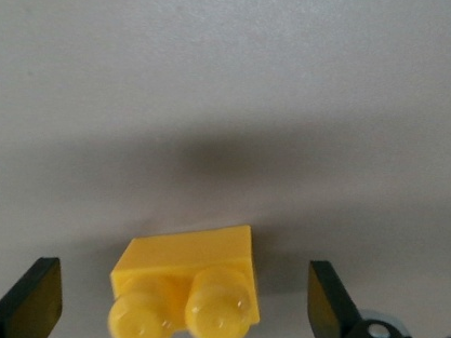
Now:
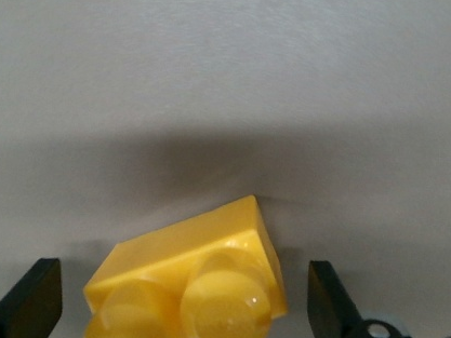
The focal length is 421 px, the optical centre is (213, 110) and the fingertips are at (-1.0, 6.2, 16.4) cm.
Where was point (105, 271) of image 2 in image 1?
[126, 261]
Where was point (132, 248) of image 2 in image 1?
[147, 246]
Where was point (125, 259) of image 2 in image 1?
[142, 255]
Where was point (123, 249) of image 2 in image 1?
[140, 245]
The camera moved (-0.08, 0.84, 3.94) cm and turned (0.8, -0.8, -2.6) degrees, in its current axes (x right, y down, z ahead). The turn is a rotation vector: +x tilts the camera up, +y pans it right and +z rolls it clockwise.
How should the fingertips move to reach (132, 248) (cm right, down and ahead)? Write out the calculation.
In image 1: (147, 246)
Lens distortion: small
With the camera's turn undone = (147, 246) rotated by (-0.8, 0.8, 2.6) degrees = (146, 249)
Shift in x = 146 - 132 = 14 px
Pixels from centre = 146 - 213 = -67 px
Depth = (focal length × move right - pixels from centre × move ahead) / shift = (421 × (-0.08) - (-67) × 3.94) / 14 = (-33.68 - (-263.98)) / 14 = 230.3 / 14 = 16.4 cm
Right of the camera = (x - centre x) × depth / focal length = (132 - 213) × 16.4 / 421 = -3.2 cm
Down from the camera = (y - centre y) × depth / focal length = (248 - 110) × 16.4 / 421 = 5.4 cm
From the fingertips = (right, down, depth) - fingertips = (-3.2, 5.4, 16.4) - (-1.0, 6.2, 16.4) = (-2.2, -0.8, 0.0) cm
Between the fingers? maybe
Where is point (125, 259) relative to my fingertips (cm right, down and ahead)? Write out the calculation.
In image 1: (142, 255)
Lens distortion: small
With the camera's turn undone = (142, 255) rotated by (-0.8, 0.8, 2.6) degrees = (141, 258)
Shift in x = 141 - 125 = 16 px
Pixels from centre = 141 - 213 = -72 px
Depth = (focal length × move right - pixels from centre × move ahead) / shift = (421 × (-0.08) - (-72) × 3.94) / 16 = (-33.68 - (-283.68)) / 16 = 250 / 16 = 15.6 cm
Right of the camera = (x - centre x) × depth / focal length = (125 - 213) × 15.6 / 421 = -3.3 cm
Down from the camera = (y - centre y) × depth / focal length = (259 - 110) × 15.6 / 421 = 5.5 cm
From the fingertips = (right, down, depth) - fingertips = (-3.3, 5.5, 15.6) - (-1.0, 6.2, 16.4) = (-2.3, -0.7, -0.8) cm
Between the fingers? maybe
